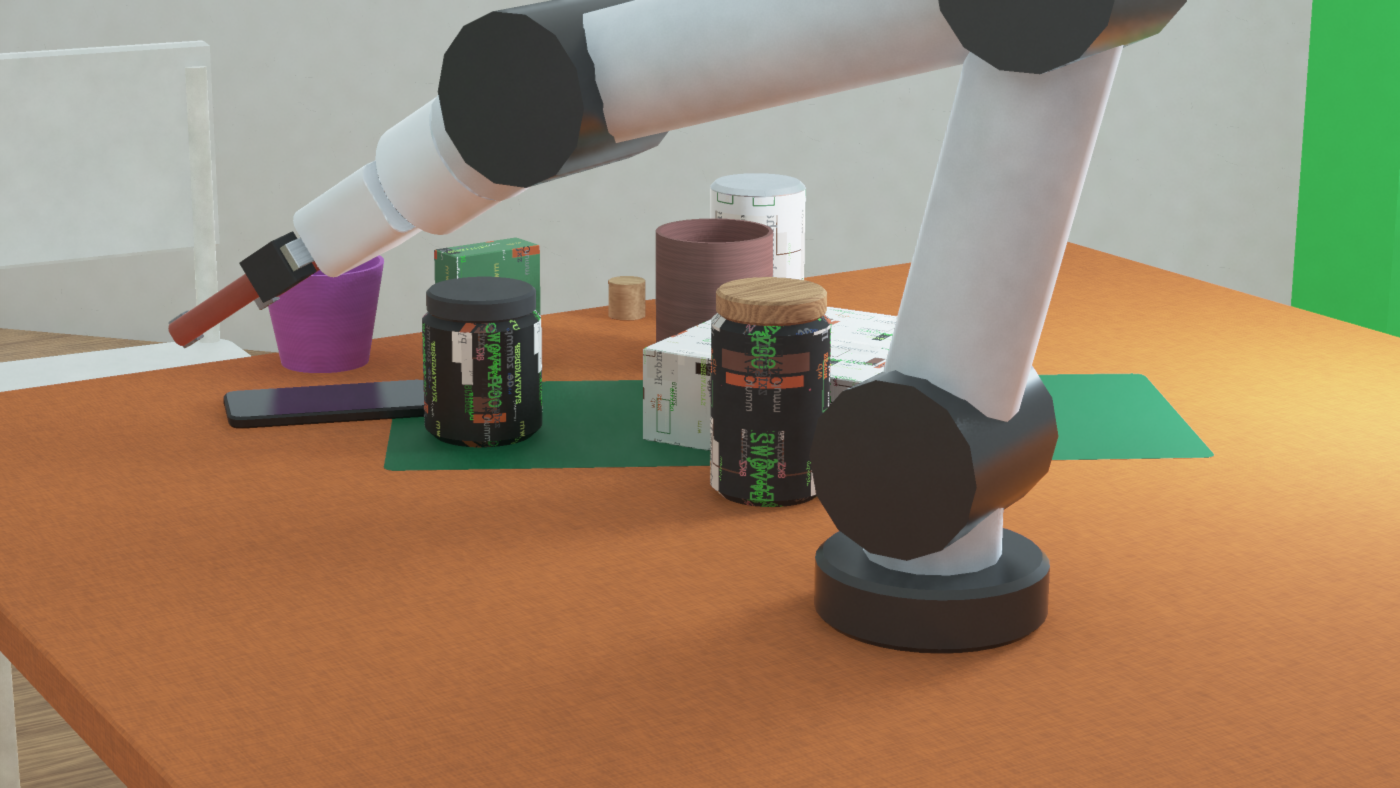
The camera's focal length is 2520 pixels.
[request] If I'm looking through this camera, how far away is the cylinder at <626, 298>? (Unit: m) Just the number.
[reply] 1.97
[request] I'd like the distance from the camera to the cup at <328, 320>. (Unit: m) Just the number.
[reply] 1.81
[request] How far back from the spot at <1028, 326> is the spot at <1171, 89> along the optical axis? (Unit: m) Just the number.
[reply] 3.07
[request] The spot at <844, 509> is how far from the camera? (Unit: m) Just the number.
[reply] 1.32
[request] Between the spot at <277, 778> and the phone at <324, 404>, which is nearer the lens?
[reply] spot at <277, 778>
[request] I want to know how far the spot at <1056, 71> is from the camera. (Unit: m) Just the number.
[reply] 1.22
